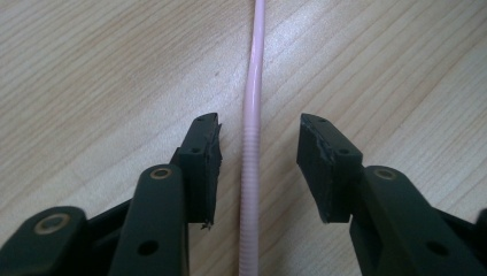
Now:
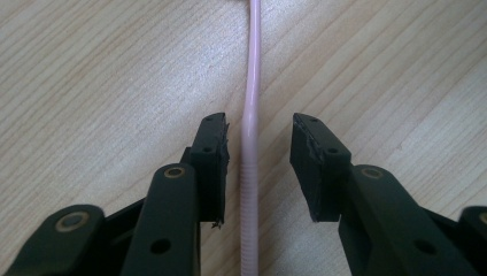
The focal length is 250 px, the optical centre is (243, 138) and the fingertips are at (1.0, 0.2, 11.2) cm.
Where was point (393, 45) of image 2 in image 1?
[387, 32]
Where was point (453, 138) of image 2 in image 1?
[453, 121]
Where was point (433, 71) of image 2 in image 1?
[427, 56]
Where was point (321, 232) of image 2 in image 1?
[331, 235]
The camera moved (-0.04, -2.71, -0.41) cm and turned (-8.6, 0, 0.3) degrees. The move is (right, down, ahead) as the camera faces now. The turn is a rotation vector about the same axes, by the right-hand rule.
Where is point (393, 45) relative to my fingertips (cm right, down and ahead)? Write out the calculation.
Match in image 1: (387, 32)
Lens distortion: small
Without the rotation = (387, 32) rotated by (8.6, 0, -0.3) degrees = (398, -17)
Shift in y = -17 - 45 = -62 px
Pixels from centre = -17 - 138 = -155 px
Depth = (focal length · move down - pixels from centre · move ahead) / shift = (250 · (-2.71) - (-155) · (-0.41)) / (-62) = (-677.5 - 63.55) / (-62) = -741.05 / (-62) = 12.0 cm
Right of the camera = (x - centre x) · depth / focal length = (393 - 243) · 12.0 / 250 = 7.2 cm
Down from the camera = (y - centre y) · depth / focal length = (45 - 138) · 12.0 / 250 = -4.5 cm
From the fingertips = (right, down, depth) - fingertips = (7.2, -4.5, 12.0) - (1.0, 0.2, 11.2) = (6.2, -4.7, 0.8) cm
Between the fingers? no
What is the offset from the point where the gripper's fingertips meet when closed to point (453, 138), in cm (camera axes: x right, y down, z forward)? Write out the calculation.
Match in image 1: (453, 121)
Lens distortion: small
Without the rotation = (453, 121) rotated by (8.6, 0, -0.3) degrees = (457, 81)
Shift in y = 81 - 138 = -57 px
Pixels from centre = 81 - 138 = -57 px
Depth = (focal length · move down - pixels from centre · move ahead) / shift = (250 · (-2.71) - (-57) · (-0.41)) / (-57) = (-677.5 - 23.37) / (-57) = -700.87 / (-57) = 12.3 cm
Right of the camera = (x - centre x) · depth / focal length = (453 - 243) · 12.3 / 250 = 10.3 cm
Down from the camera = (y - centre y) · depth / focal length = (138 - 138) · 12.3 / 250 = 0.0 cm
From the fingertips = (right, down, depth) - fingertips = (10.3, 0.0, 12.3) - (1.0, 0.2, 11.2) = (9.3, -0.2, 1.1) cm
Between the fingers? no
